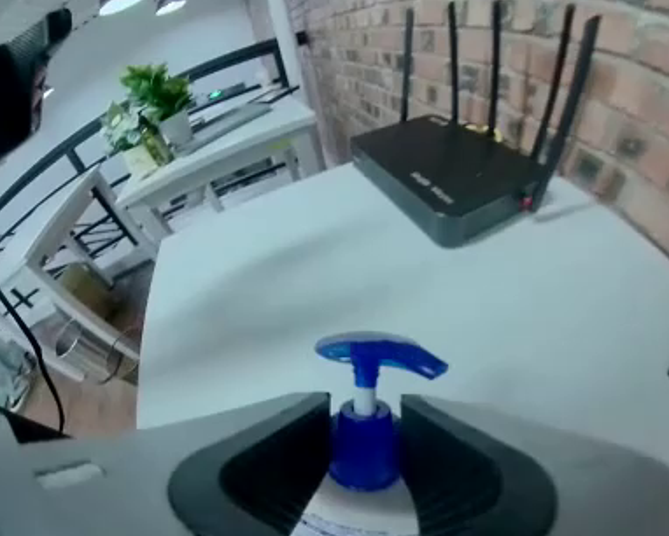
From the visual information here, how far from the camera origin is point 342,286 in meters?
0.26

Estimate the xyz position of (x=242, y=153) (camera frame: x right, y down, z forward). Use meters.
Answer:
(-0.247, -0.300, 0.658)

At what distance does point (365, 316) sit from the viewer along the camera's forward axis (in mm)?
231

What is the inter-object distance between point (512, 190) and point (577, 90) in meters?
0.11

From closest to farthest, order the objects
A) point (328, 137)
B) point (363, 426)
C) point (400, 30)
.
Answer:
point (363, 426) → point (400, 30) → point (328, 137)

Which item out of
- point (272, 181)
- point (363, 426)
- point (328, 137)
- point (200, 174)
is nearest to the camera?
point (363, 426)

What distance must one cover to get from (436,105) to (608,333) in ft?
1.82

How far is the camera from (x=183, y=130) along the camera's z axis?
73.5 cm

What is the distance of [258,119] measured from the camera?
2.401 ft

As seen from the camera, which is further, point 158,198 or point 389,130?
point 158,198

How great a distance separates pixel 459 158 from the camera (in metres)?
0.28

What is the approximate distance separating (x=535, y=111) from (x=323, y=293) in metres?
0.40

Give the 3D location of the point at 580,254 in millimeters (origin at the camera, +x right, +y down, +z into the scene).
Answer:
(254, -13, 208)

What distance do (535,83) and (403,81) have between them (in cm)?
20.0

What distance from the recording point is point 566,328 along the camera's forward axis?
17.1cm

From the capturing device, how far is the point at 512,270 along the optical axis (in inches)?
8.69

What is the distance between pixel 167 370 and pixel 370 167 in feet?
1.11

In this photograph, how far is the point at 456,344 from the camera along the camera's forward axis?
0.19 metres

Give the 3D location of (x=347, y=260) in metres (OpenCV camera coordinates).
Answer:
(0.014, -0.008, 0.280)

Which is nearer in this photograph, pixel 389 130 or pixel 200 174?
pixel 389 130

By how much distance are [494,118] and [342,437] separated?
406mm

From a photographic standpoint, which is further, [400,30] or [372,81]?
[372,81]

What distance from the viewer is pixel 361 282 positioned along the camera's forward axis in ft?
0.84
